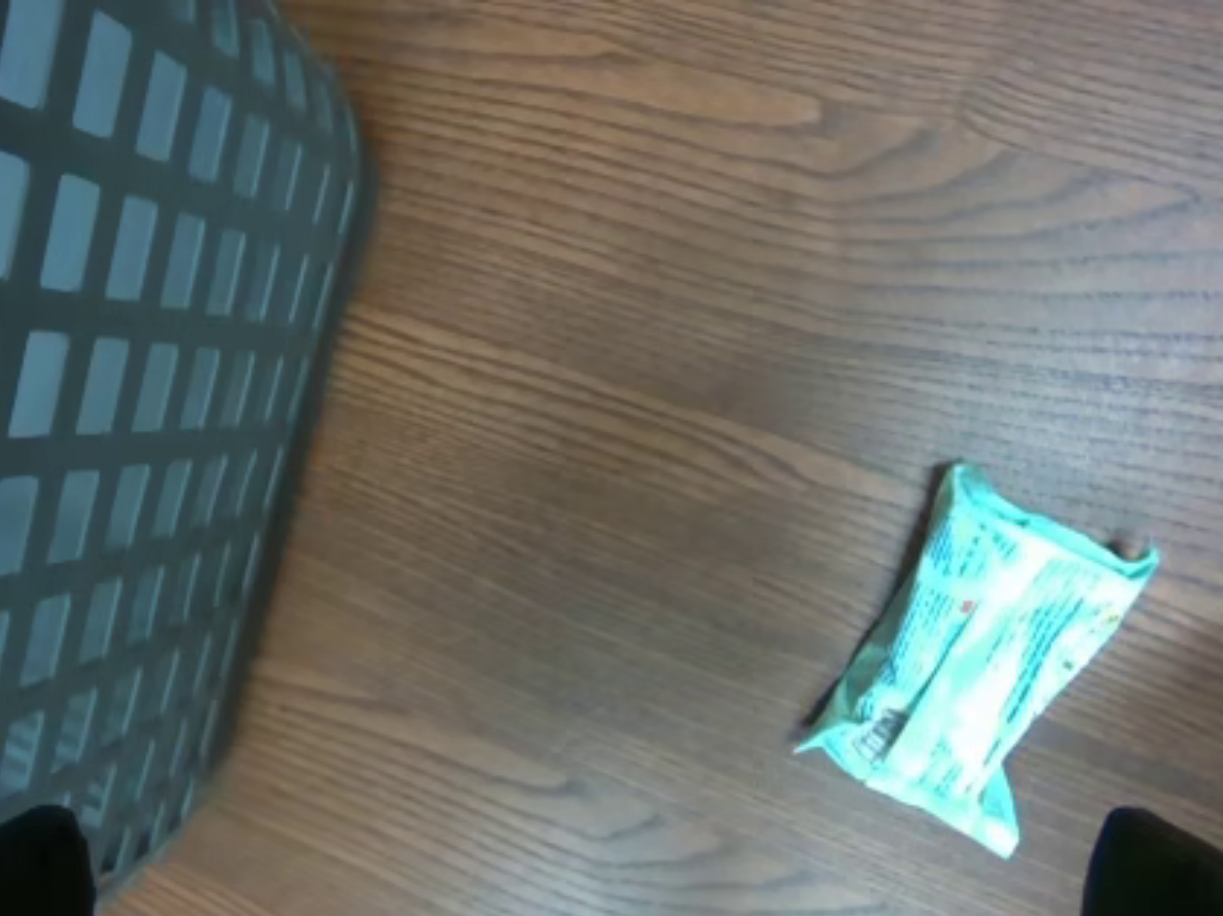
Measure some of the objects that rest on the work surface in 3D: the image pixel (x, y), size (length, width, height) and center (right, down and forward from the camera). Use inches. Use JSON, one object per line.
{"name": "light teal packet", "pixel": [1002, 605], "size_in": [4.7, 3.2, 0.7], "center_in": [5.4, 3.0, 13.9]}

